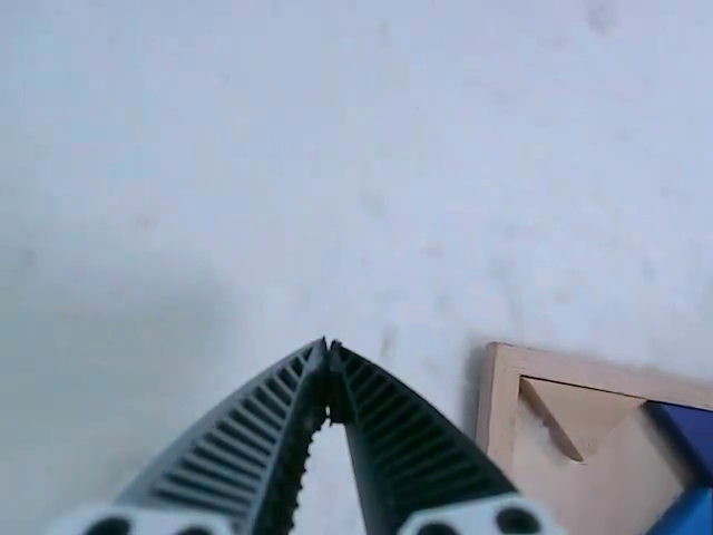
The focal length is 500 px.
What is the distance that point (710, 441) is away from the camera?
0.178m

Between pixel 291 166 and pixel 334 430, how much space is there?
0.091 meters

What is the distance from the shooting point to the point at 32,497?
0.462 ft

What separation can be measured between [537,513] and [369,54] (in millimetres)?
168

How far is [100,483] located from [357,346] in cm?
8.5

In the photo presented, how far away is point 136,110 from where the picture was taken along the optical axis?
0.555 feet

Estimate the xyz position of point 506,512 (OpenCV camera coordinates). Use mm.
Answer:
(22, 36, 76)

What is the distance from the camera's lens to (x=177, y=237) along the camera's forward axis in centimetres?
16.3

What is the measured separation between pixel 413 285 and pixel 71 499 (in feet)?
0.401

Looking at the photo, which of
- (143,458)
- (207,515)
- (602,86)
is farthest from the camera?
(602,86)

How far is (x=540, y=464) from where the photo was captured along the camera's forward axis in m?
0.171

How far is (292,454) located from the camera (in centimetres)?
9.3

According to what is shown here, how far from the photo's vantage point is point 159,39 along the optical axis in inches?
6.94

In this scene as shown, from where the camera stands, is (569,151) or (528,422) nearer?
(528,422)

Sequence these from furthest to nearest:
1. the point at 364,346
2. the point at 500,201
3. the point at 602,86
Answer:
the point at 602,86 → the point at 500,201 → the point at 364,346

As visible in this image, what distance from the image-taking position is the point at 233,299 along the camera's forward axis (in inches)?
6.43

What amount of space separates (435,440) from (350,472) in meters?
0.077

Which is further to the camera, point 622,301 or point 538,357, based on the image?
point 622,301

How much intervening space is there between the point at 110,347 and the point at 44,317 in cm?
2.1

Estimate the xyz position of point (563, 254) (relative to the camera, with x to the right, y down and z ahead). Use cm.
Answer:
(7.9, -0.6, 19.3)

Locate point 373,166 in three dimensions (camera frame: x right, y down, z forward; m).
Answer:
(0.006, -0.038, 0.183)

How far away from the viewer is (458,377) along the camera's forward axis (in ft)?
0.571
